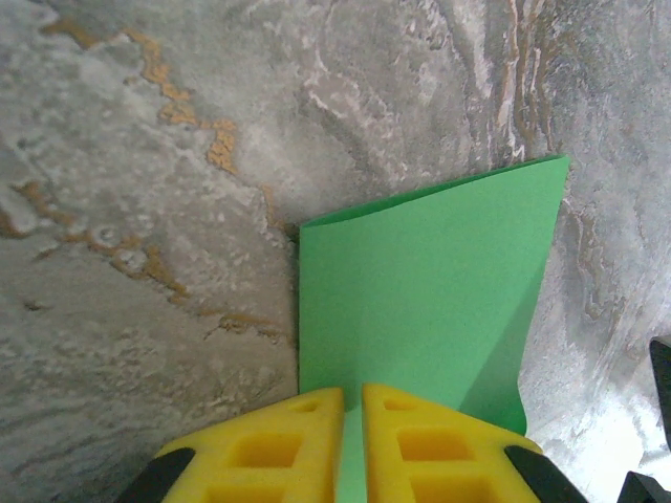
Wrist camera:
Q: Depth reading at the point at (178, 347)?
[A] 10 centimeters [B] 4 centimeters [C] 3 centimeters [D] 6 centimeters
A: [D] 6 centimeters
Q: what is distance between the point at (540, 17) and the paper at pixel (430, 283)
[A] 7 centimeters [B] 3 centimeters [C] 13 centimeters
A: [A] 7 centimeters
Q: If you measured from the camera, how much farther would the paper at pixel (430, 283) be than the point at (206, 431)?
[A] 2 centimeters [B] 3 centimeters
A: [B] 3 centimeters
